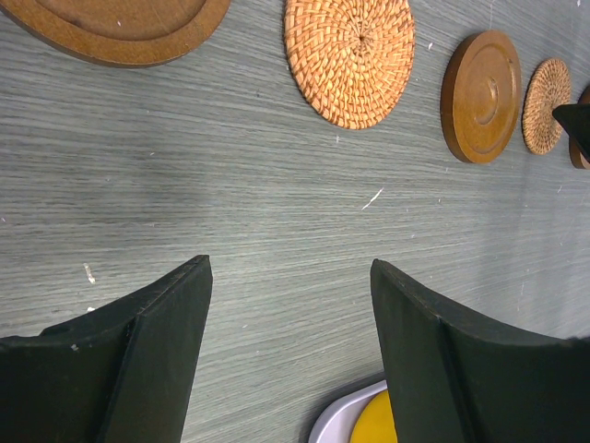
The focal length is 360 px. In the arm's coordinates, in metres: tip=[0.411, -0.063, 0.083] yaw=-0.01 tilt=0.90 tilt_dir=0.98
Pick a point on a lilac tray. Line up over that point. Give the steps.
Lilac tray: at (335, 425)
Going straight down, the gripper lands at: (224, 236)
Gap right in the picture ≈ 0.094 m
Gap up in the picture ≈ -0.164 m
Picture right, in the arm's axes = (cos(yaw), sin(yaw)) = (cos(-0.01), sin(-0.01)) = (1.000, -0.010)
Picture up, in the arm's axes = (-sin(yaw), cos(yaw)) = (0.010, 1.000)
Move = gap right × picture right + gap up × picture up = 0.094 × (1.000, -0.010) + (-0.164) × (0.010, 1.000) = (0.092, -0.165) m
Goal = tip + move = (0.411, -0.063) + (0.092, -0.165) = (0.503, -0.228) m
Distance to move = √(0.092² + (-0.165)²) = 0.189 m
Lined up to begin with (within 0.02 m)? 0.189 ≥ 0.02, so no
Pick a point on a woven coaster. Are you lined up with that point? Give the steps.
Woven coaster: at (348, 46)
Going straight down, the gripper lands at: (224, 236)
Gap right in the picture ≈ 0.079 m
Gap up in the picture ≈ 0.112 m
Picture right, in the arm's axes = (cos(yaw), sin(yaw)) = (cos(-0.01), sin(-0.01)) = (1.000, -0.010)
Picture up, in the arm's axes = (-sin(yaw), cos(yaw)) = (0.010, 1.000)
Move = gap right × picture right + gap up × picture up = 0.079 × (1.000, -0.010) + 0.112 × (0.010, 1.000) = (0.080, 0.111) m
Goal = tip + move = (0.411, -0.063) + (0.080, 0.111) = (0.491, 0.048) m
Distance to move = √(0.080² + 0.111²) = 0.137 m
Lined up (within 0.02 m)? 0.137 ≥ 0.02, so no
